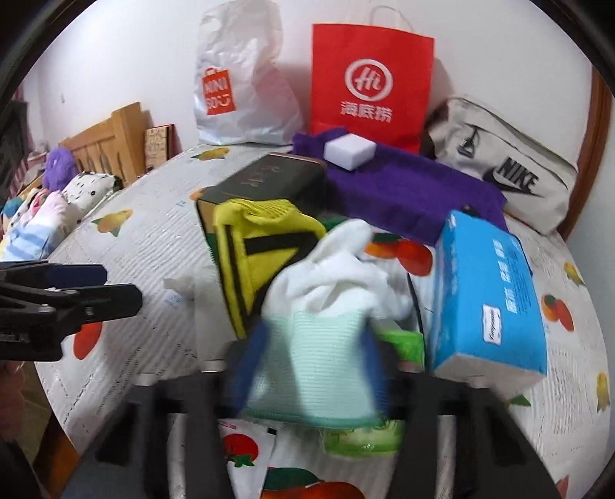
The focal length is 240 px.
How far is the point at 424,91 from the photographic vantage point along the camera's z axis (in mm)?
307

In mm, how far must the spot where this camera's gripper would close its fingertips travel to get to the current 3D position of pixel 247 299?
42

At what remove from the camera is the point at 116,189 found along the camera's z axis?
31.83 inches

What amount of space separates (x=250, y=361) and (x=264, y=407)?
0.092ft

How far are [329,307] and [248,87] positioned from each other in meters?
0.412

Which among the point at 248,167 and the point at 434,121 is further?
the point at 434,121

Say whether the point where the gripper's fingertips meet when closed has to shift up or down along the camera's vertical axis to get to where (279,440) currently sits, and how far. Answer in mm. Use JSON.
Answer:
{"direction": "down", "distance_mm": 72}

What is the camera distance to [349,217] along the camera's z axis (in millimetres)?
272

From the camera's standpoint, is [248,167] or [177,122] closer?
[248,167]

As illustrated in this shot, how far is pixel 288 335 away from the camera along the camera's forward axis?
11.3 cm

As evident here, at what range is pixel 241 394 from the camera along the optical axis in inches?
2.67

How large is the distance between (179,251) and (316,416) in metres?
0.212

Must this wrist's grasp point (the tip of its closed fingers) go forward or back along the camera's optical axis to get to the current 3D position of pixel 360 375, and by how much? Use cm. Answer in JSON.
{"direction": "back", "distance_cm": 3.6}

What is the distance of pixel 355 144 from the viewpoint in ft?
1.116

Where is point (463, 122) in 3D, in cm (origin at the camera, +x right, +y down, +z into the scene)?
(27.8, -25.6, 31.4)

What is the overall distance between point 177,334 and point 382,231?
9.01 inches

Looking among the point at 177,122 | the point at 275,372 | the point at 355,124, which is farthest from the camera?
the point at 177,122

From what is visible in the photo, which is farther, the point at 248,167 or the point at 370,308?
the point at 248,167

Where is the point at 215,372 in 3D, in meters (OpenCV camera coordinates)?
(-0.035, 0.040, 0.073)

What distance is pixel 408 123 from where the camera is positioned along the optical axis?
36.1 cm

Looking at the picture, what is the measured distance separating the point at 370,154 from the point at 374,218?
0.528 ft

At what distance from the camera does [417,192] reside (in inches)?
12.84

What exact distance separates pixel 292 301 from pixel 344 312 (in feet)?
0.093

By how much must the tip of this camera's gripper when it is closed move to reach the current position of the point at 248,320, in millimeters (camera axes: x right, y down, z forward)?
(-38, -2, 3)

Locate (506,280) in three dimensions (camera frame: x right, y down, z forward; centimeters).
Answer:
(14.2, 1.5, 13.1)

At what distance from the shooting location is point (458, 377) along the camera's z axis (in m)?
0.116

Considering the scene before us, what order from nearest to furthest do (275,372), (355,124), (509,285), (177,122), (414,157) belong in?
(275,372), (509,285), (414,157), (355,124), (177,122)
